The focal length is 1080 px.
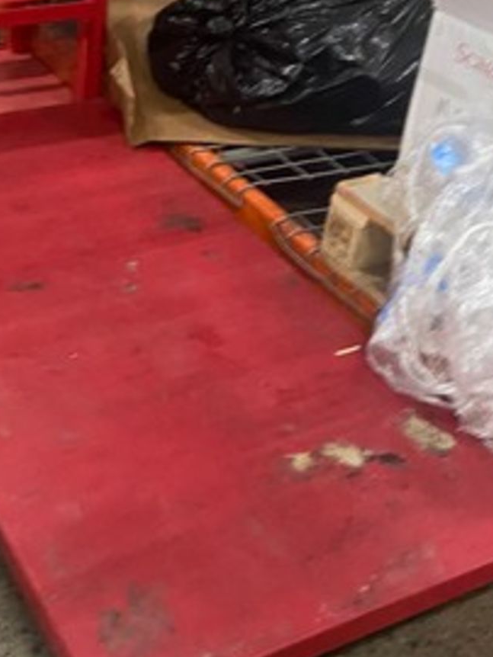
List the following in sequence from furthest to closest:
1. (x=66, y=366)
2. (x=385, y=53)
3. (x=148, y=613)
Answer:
1. (x=385, y=53)
2. (x=66, y=366)
3. (x=148, y=613)

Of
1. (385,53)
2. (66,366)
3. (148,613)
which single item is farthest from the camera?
(385,53)

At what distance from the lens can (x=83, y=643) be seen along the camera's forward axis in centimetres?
130

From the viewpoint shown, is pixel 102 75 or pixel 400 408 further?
pixel 102 75

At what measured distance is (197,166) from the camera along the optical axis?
228 cm

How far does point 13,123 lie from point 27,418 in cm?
94

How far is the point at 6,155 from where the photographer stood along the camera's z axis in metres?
2.21

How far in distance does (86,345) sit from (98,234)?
0.35 meters

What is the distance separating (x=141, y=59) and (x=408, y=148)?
2.69 feet

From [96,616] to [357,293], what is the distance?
816 mm

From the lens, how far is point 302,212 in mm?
2243

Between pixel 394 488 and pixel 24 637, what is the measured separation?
0.58m

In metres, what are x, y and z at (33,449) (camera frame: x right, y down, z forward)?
(-0.31, 0.18, 1.55)

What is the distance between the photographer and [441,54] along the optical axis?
183cm

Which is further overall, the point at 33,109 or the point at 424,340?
the point at 33,109

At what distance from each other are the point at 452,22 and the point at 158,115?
77 centimetres

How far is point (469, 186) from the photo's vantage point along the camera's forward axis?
5.55 feet

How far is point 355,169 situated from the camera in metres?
2.38

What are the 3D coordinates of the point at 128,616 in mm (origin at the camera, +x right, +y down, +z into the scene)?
(-147, 356, 1344)

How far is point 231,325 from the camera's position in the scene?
6.10ft

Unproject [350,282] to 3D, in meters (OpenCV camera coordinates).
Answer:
(0.18, -0.08, 1.94)

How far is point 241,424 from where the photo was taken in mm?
1656

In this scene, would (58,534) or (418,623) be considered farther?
(418,623)
